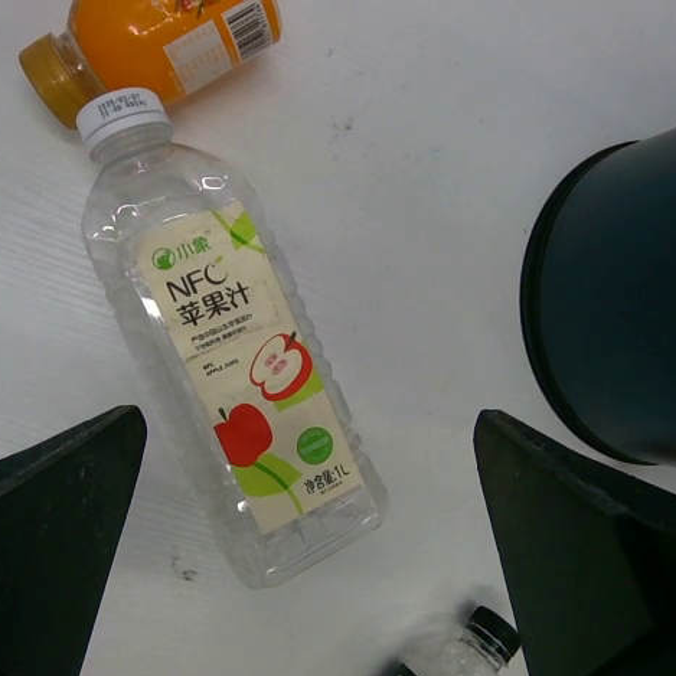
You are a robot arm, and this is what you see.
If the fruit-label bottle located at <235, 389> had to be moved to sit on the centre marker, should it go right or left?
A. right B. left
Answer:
A
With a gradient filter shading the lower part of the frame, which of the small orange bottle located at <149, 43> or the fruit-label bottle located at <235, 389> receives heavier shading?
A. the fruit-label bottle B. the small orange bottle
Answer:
A
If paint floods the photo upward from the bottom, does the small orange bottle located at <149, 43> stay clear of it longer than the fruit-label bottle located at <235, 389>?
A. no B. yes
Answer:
B
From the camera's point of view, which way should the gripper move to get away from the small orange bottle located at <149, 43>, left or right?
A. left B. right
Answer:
B
